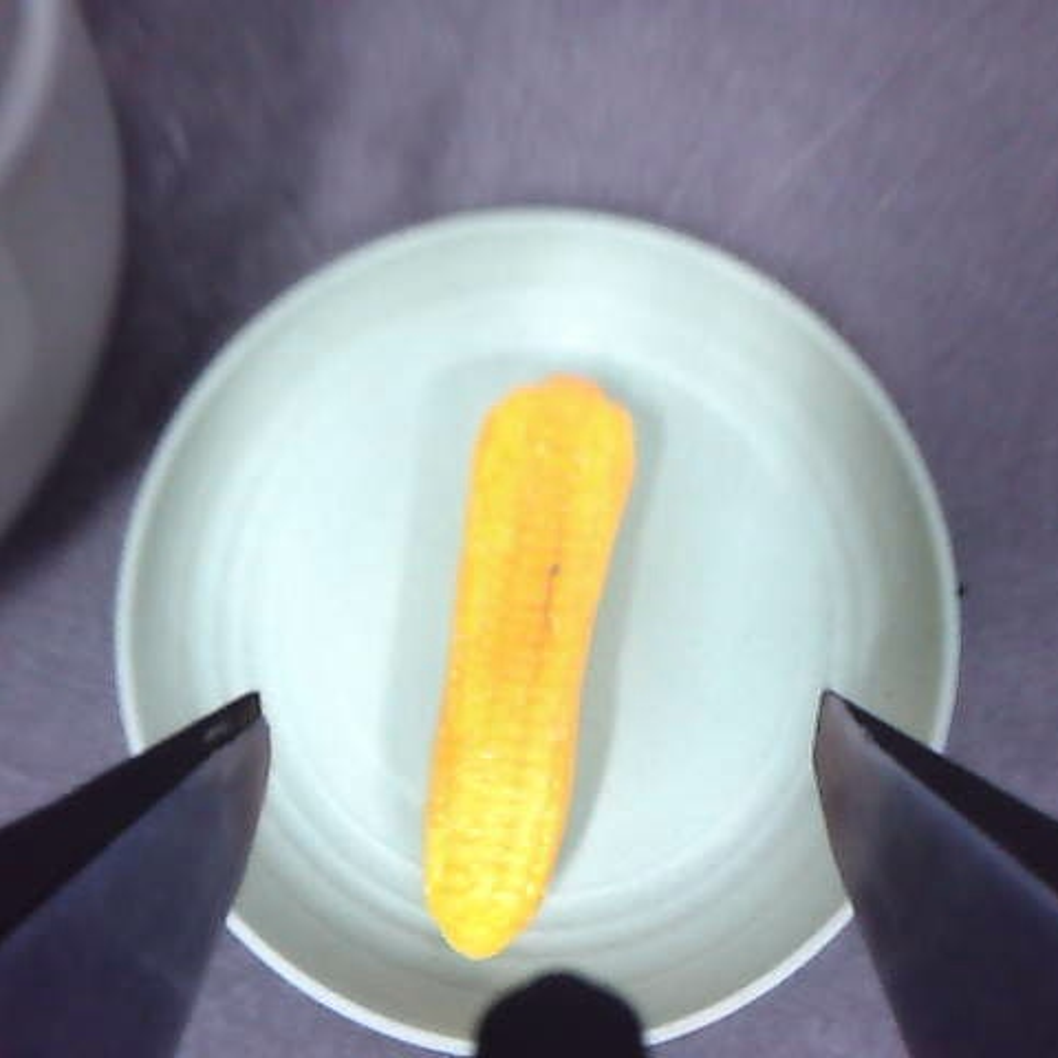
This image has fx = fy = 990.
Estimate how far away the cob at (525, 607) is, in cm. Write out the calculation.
Real span ≈ 13.5 cm
Edge pixels: (459, 953), (570, 375)
Apparent span = √((570 - 459)² + (953 - 375)²) = 589 px
Distance from the camera = focal length × real span / apparent span = 990 × 13.5 / 589 = 22.7 cm
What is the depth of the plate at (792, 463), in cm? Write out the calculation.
Real span ≈ 20.1 cm
Edge pixels: (342, 259), (744, 1003)
Apparent span = √((744 - 342)² + (1003 - 259)²) = 846 px
Distance from the camera = focal length × real span / apparent span = 990 × 20.1 / 846 = 23.5 cm
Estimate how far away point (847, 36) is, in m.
0.29
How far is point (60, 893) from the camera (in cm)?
8.2
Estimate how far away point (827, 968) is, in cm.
24.8
